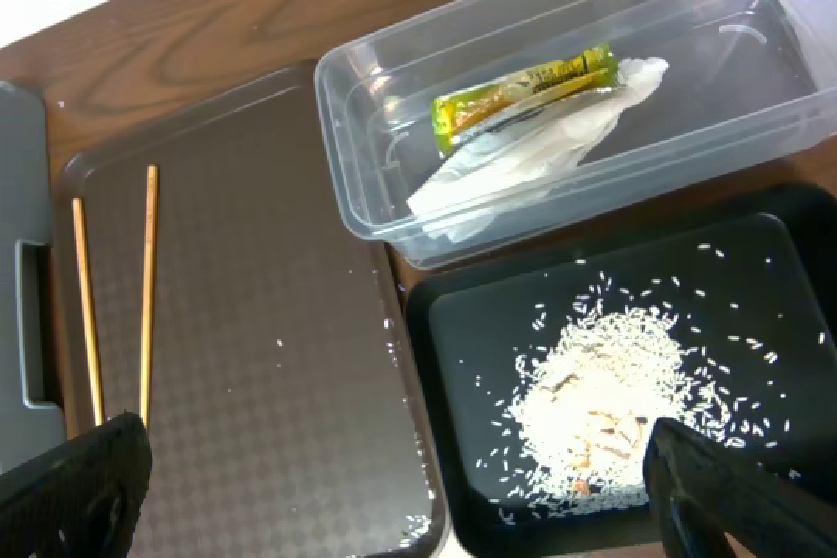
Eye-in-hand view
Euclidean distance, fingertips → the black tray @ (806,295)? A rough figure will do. 35 cm
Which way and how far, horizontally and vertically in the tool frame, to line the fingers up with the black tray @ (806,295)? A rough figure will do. right 27 cm; down 7 cm
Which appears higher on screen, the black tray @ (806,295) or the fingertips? the black tray @ (806,295)
